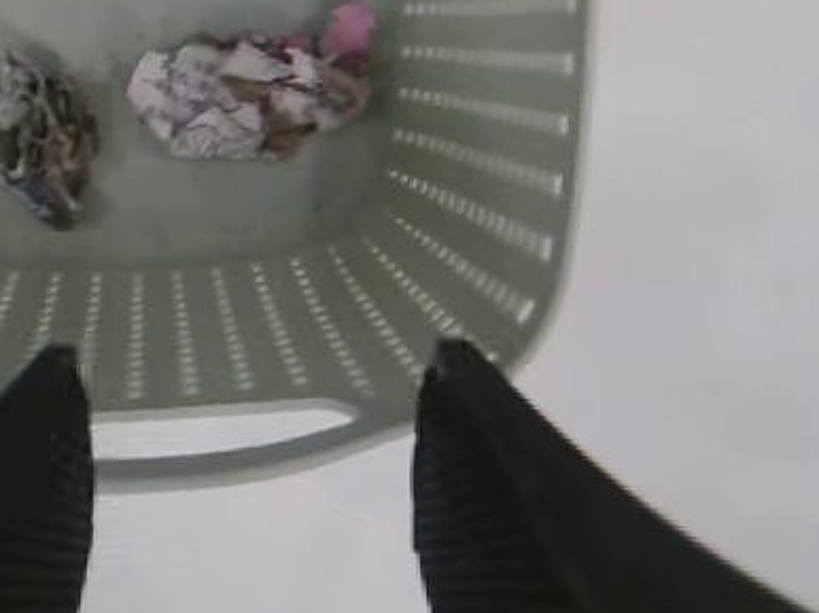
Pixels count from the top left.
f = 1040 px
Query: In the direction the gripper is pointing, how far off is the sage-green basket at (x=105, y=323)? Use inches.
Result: Roughly 3.9 in.
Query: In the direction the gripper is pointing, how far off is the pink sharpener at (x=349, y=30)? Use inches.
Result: Roughly 5.6 in.
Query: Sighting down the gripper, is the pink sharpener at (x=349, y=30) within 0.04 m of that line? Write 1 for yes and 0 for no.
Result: 1
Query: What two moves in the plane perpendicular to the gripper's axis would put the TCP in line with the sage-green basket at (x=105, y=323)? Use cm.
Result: Shift 3.1 cm to the left and 5.9 cm down.
